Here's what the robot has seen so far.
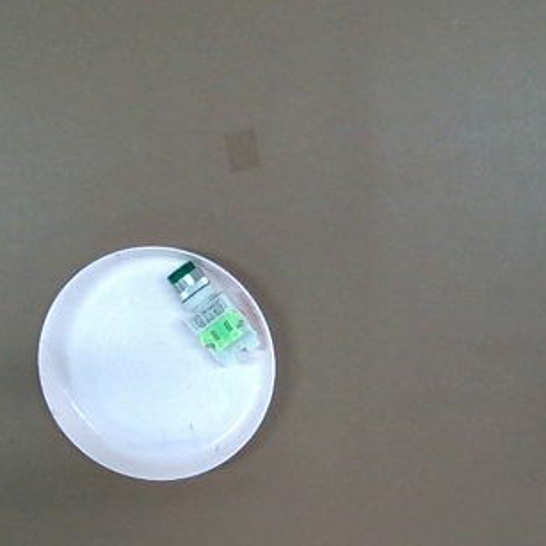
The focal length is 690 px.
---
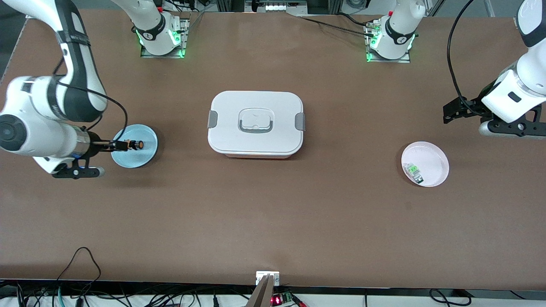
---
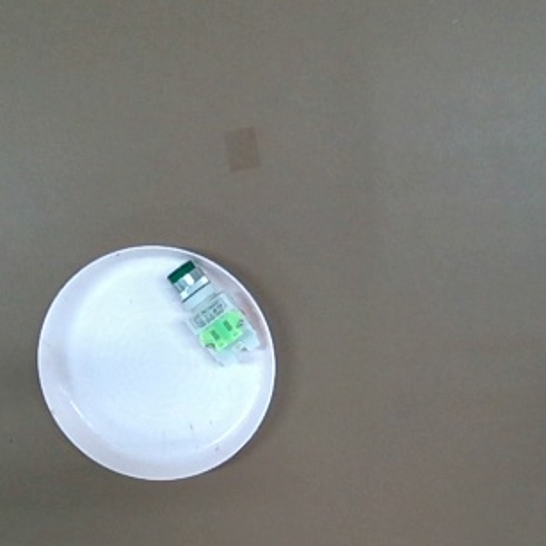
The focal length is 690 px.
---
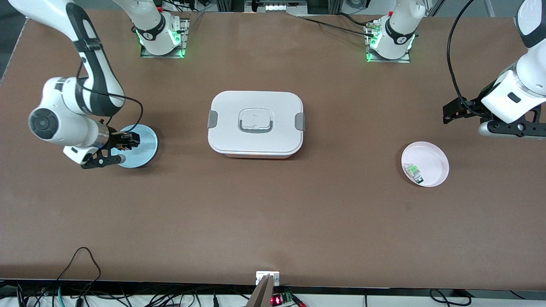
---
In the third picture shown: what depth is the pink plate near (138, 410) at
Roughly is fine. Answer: 561 millimeters
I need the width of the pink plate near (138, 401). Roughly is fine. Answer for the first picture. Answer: 187 millimeters
